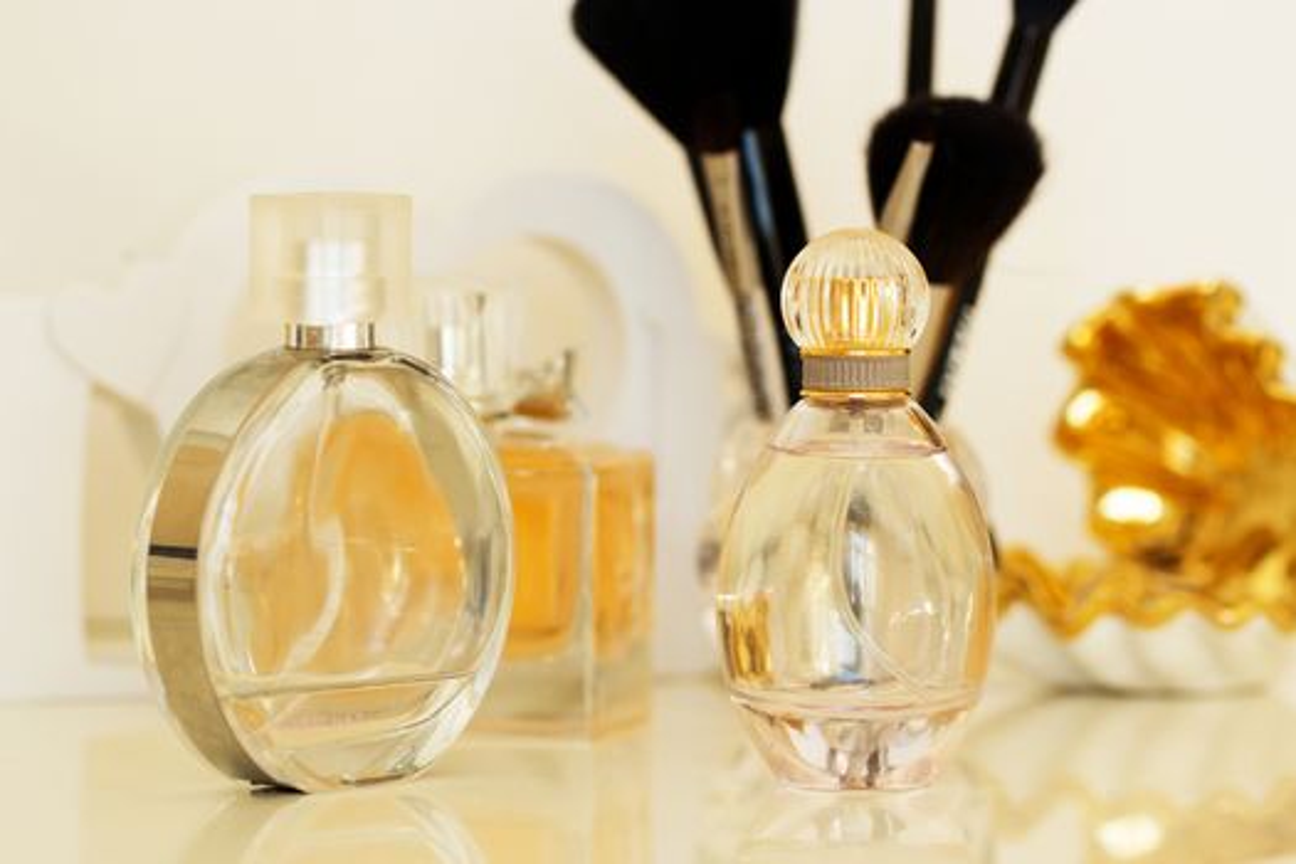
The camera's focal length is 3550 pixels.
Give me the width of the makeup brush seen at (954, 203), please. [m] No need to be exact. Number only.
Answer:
0.03
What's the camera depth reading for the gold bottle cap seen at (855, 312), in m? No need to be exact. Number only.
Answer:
0.73
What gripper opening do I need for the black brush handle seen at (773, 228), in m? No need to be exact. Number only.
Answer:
0.01
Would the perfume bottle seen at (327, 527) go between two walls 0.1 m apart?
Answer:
yes
